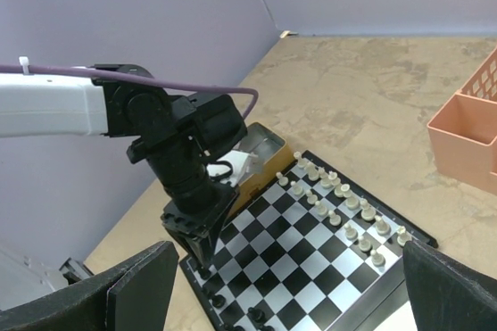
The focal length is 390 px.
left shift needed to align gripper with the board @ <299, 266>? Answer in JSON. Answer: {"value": false}
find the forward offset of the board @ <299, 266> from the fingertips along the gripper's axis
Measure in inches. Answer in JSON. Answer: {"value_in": 7.3}
